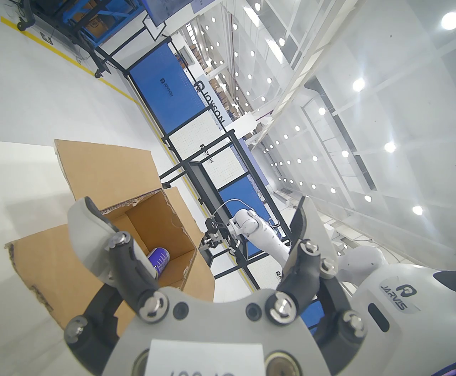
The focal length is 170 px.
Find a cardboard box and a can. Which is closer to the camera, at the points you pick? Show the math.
Cardboard box: pixel (121, 179), depth ~ 34.9 cm
Can: pixel (159, 257), depth ~ 50.1 cm
Comparison: 34.9 < 50.1
Answer: cardboard box
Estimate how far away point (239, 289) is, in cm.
271.9
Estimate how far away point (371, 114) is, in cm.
391.1
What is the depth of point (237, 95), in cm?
593.8
